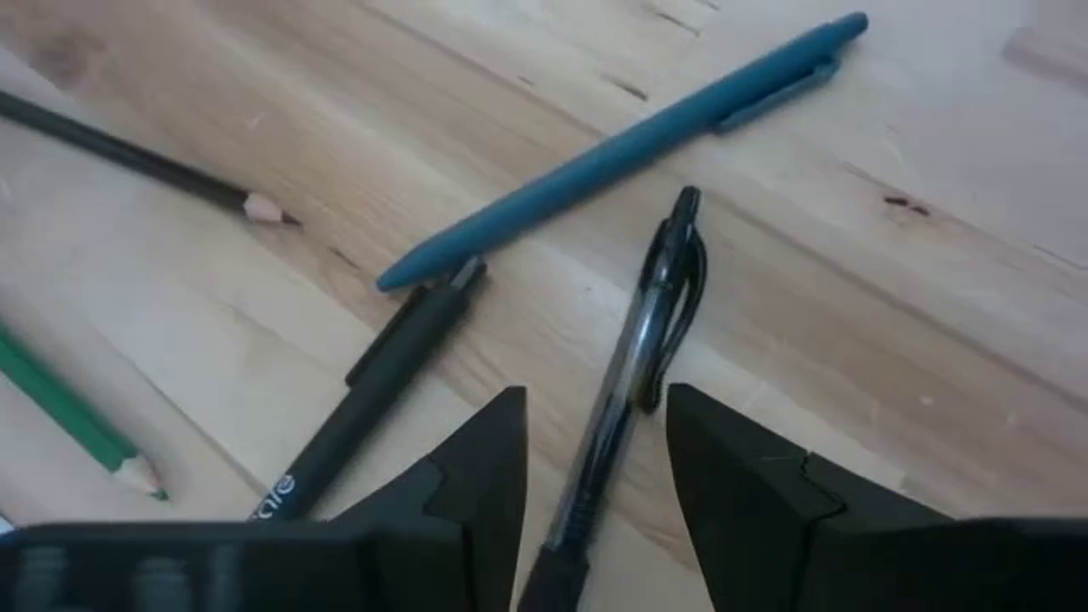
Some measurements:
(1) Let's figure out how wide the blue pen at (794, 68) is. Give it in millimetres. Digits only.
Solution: 10
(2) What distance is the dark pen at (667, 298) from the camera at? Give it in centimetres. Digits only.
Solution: 12.9
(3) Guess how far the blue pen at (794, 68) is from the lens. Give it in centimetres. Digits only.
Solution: 14.4
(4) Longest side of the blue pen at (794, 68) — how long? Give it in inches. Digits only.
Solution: 5.6
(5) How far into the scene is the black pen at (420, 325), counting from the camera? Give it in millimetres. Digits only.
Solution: 130
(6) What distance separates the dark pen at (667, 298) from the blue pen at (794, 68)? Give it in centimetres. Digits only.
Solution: 7.2
